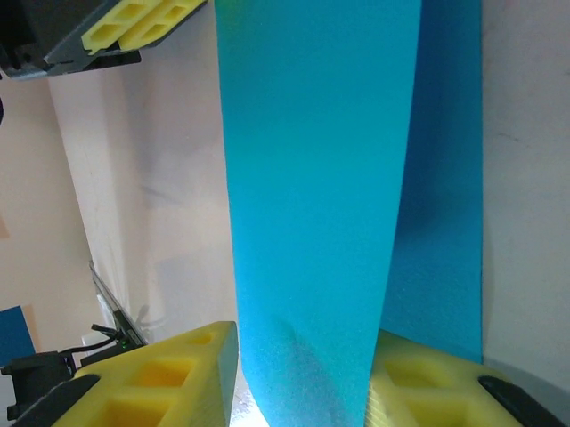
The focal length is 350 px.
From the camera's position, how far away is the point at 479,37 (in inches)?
2.63

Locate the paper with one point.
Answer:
[312,222]

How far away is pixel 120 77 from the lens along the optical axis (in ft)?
0.837

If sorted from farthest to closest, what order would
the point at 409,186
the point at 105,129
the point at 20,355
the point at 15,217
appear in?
the point at 20,355, the point at 15,217, the point at 105,129, the point at 409,186

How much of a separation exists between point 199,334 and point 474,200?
69mm

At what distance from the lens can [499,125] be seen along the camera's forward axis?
0.068 m

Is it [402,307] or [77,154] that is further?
[77,154]

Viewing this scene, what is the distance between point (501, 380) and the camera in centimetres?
6.3

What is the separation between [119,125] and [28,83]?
0.424 meters

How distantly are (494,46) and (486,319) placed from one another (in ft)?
0.190

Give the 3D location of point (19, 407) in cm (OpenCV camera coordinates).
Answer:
(-26.4, 19.4, 34.7)

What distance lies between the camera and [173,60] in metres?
0.178

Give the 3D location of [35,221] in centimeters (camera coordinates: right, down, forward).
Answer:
(-44.0, 1.5, 61.4)

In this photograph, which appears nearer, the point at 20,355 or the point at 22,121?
the point at 22,121

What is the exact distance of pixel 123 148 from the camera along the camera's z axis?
295 millimetres

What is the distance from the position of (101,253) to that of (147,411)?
55.8cm

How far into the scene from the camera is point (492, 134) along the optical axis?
0.227ft

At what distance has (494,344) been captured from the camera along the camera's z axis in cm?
7.9
